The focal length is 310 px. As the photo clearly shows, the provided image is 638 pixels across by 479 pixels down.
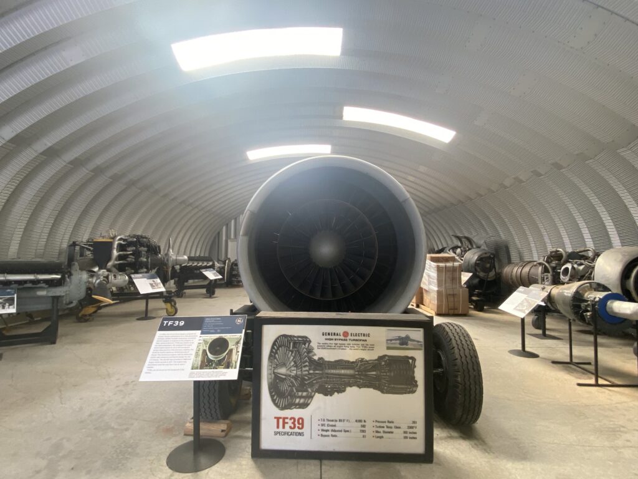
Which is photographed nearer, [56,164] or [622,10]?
[622,10]

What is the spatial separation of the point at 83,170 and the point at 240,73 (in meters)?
3.65

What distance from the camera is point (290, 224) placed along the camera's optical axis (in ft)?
7.79

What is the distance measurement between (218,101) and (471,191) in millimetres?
6630

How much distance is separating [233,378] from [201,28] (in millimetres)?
4453

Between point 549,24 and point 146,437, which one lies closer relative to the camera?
point 146,437

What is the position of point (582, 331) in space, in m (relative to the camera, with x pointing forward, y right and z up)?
(5.43, 4.61, -1.61)

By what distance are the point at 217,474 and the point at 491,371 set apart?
2956mm

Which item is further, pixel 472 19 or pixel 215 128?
pixel 215 128

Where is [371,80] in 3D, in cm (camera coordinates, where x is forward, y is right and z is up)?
(536, 90, 273)

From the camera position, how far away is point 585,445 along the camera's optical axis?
199 cm

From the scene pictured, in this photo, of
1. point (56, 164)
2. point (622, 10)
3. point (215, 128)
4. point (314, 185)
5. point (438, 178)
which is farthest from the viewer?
point (438, 178)

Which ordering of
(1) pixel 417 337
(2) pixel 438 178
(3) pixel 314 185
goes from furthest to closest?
(2) pixel 438 178 → (3) pixel 314 185 → (1) pixel 417 337

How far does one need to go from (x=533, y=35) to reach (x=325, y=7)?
254 centimetres

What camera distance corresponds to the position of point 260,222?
7.64ft

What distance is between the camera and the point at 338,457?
5.48 feet

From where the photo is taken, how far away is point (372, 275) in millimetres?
2387

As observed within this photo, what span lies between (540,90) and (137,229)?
9464 mm

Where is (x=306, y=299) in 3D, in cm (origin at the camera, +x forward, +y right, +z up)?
(235, -10, -45)

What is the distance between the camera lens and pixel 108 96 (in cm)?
492

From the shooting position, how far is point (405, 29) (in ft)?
13.3

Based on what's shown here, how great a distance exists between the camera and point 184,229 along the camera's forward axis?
1162 centimetres

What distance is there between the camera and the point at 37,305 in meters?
4.30
